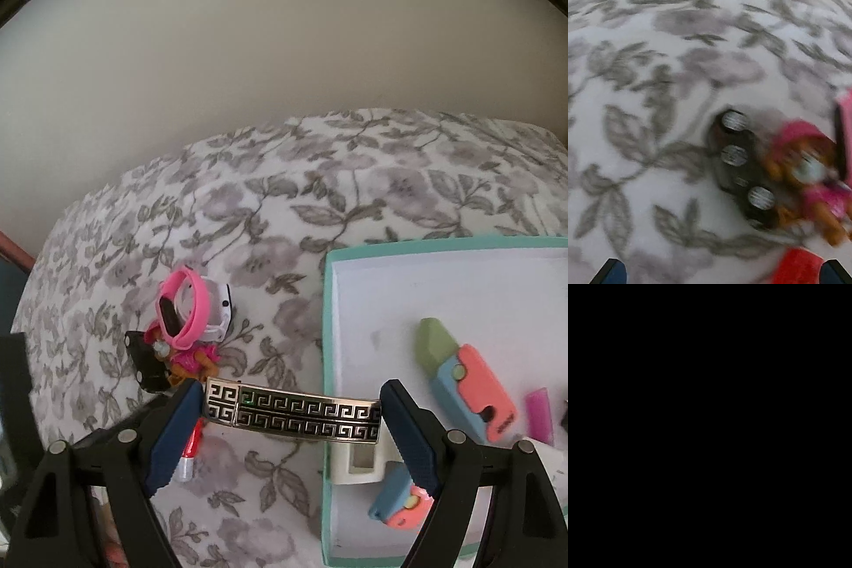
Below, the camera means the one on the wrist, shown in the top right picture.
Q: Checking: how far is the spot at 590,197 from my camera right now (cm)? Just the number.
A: 14.0
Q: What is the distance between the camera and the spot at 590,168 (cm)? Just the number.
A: 14.9
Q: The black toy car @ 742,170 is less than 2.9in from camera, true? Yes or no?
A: No.
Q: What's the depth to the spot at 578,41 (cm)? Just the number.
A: 21.3
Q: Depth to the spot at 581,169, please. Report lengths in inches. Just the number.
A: 5.8
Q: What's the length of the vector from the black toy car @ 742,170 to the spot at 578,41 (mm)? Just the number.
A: 226
